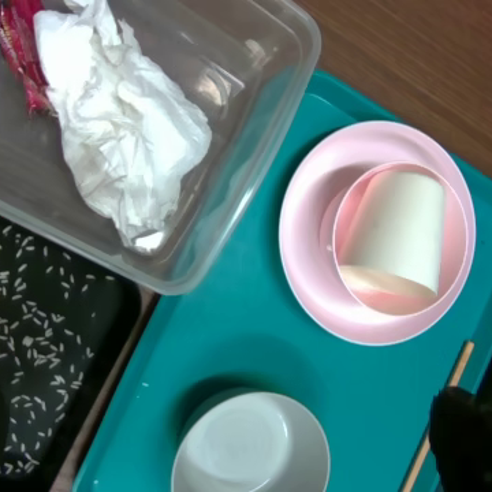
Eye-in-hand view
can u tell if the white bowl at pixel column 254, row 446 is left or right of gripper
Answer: From what I can see, right.
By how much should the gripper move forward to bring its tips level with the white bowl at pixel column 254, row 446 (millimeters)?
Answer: Looks like 187 mm.
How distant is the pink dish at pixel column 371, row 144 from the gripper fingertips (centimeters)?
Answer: About 33.3 cm.
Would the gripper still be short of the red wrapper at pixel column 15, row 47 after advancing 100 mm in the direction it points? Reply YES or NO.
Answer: YES
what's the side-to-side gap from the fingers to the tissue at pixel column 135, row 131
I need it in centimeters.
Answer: About 5.7 cm to the left.
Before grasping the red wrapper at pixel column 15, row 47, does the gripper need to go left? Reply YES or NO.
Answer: YES
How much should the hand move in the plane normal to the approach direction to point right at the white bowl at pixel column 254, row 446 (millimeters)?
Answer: In gripper coordinates, pointing the fingers straight at the white bowl at pixel column 254, row 446 calls for a shift of 28 mm to the right and 237 mm down.
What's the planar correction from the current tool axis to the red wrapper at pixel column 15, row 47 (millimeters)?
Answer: Move the gripper 130 mm to the left and 64 mm up.
